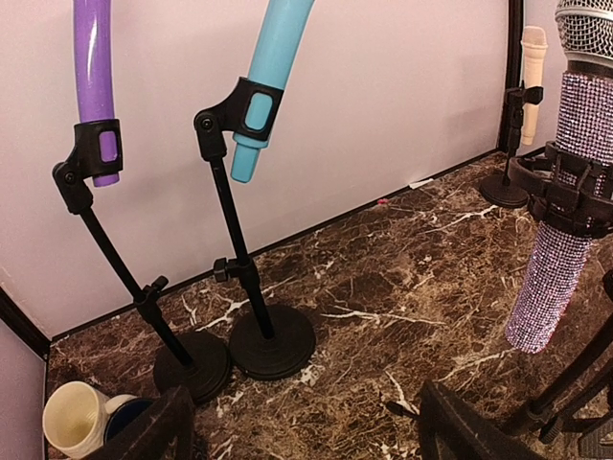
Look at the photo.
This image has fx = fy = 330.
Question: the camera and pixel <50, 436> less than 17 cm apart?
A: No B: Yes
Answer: A

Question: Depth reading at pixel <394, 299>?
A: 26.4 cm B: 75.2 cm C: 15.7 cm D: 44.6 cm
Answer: D

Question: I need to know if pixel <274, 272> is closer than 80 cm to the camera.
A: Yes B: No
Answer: A

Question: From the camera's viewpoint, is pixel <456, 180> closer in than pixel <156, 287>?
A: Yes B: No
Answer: B

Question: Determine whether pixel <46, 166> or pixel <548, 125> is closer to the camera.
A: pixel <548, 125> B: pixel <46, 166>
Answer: B

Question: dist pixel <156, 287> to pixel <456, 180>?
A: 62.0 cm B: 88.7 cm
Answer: A

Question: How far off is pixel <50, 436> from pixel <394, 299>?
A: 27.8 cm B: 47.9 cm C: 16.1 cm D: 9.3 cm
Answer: B

